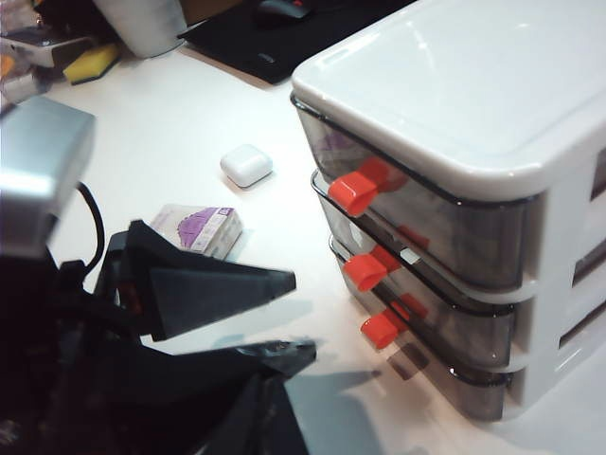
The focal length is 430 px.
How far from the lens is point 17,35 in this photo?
87.9cm

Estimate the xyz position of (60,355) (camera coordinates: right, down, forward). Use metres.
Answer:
(-0.089, 0.046, 0.155)

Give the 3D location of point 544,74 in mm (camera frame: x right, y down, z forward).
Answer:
(80, -51, 146)

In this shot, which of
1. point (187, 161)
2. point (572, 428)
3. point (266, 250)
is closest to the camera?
point (572, 428)

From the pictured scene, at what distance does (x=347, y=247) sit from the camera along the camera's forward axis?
0.243 m

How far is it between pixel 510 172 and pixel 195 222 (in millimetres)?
282

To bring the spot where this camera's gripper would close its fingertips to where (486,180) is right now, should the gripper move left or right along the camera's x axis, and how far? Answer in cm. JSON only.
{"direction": "right", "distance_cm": 5.8}

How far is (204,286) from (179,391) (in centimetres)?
6.5

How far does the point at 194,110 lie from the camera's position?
599mm

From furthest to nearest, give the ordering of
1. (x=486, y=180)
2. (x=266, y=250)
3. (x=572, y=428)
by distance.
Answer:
(x=266, y=250), (x=572, y=428), (x=486, y=180)

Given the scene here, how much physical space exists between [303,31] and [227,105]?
171mm

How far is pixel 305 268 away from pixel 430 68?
191mm

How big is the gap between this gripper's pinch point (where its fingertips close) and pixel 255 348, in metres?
0.074

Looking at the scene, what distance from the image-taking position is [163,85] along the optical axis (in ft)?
2.302

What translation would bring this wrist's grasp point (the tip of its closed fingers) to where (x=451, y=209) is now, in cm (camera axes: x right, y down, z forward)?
(5.5, -4.2, 4.4)

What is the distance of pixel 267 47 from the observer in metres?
0.631

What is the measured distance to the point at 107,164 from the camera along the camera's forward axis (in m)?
0.548

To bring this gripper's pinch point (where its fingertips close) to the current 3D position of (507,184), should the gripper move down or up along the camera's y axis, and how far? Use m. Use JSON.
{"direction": "up", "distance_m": 0.048}

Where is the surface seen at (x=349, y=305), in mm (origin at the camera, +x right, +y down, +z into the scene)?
(28, 54, 293)

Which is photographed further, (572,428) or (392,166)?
(572,428)

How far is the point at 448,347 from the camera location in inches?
7.61

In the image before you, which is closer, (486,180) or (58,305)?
(486,180)

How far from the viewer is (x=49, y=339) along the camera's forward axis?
158 millimetres

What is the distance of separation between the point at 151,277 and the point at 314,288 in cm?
13.8

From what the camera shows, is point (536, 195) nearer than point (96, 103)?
Yes

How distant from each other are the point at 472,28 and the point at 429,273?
0.352ft

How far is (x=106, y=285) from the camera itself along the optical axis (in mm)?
201
